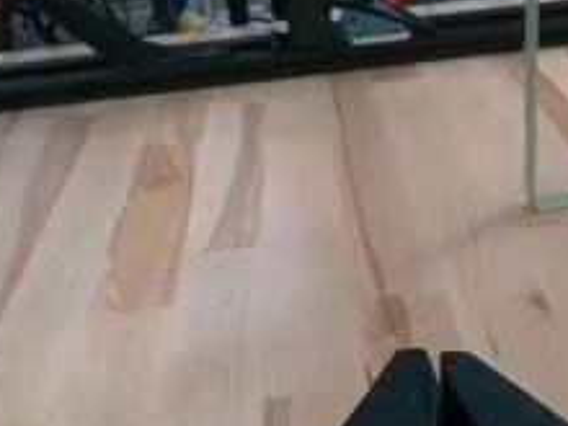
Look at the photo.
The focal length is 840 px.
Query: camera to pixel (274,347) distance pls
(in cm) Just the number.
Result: 37.1
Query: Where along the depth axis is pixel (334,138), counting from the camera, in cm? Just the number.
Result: 57.4
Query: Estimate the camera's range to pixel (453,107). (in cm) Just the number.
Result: 59.5
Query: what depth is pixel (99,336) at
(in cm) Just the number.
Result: 39.8
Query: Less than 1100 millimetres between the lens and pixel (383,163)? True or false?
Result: true
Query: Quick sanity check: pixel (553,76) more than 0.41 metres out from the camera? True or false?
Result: true
